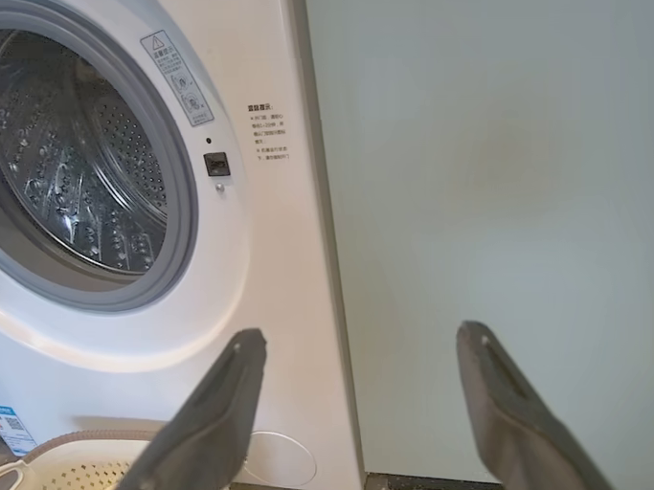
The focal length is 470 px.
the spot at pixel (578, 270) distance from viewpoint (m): 0.405
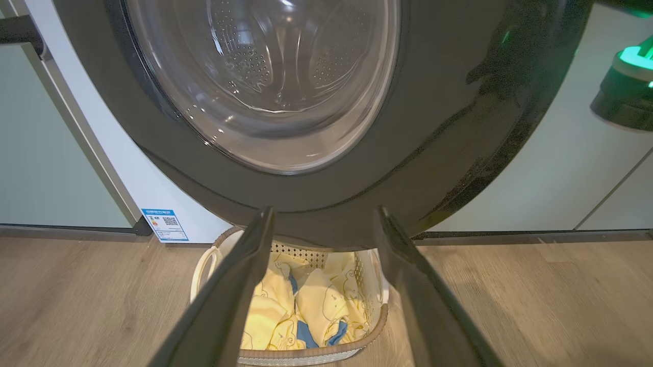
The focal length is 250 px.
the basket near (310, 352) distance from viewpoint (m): 0.334
